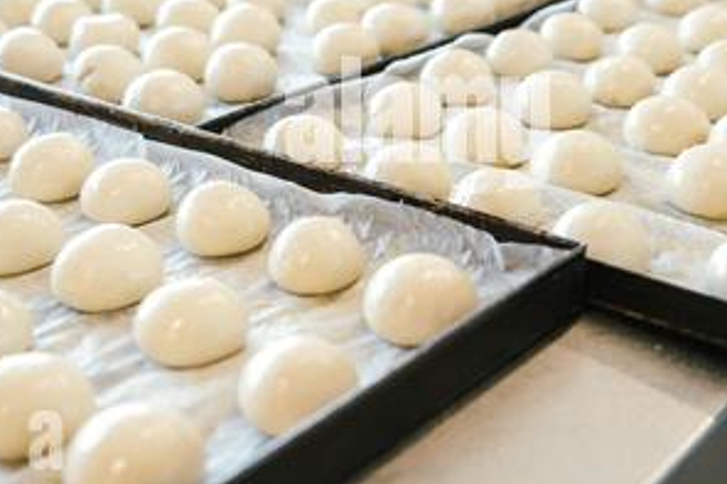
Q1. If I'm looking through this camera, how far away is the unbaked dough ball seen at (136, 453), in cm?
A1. 94.6cm

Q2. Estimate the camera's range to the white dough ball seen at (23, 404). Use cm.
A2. 98.5cm

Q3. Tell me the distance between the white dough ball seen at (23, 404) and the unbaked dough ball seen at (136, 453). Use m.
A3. 0.078m

